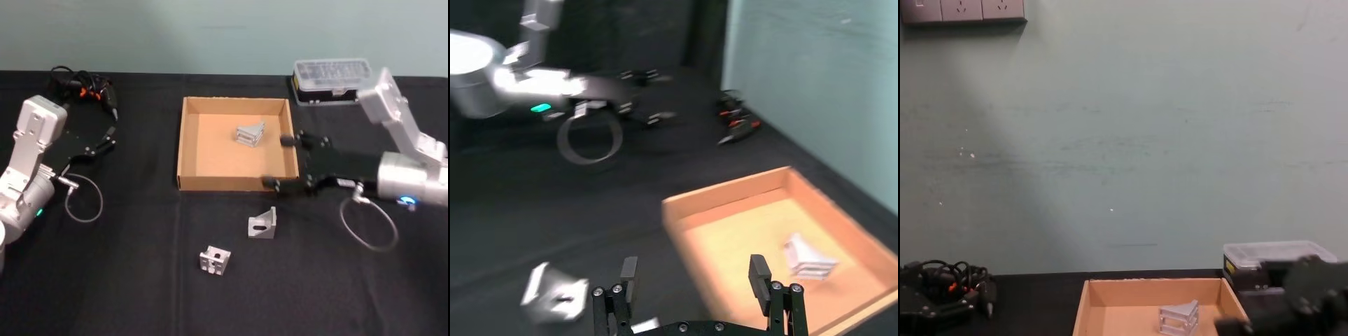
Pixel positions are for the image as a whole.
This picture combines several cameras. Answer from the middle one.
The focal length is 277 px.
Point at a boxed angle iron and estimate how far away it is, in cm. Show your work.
Location: (807, 255)
Edge pixels: (795, 276), (815, 248)
Size in the image = √((815 − 795)² + (276 − 248)²) = 34 px
Actual size ≈ 3.8 cm
Depth = focal length × actual size / size in the image = 277 × 3.8 / 34 = 31.0 cm
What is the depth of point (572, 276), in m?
0.30
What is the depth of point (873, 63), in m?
0.63
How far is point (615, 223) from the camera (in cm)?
36.0
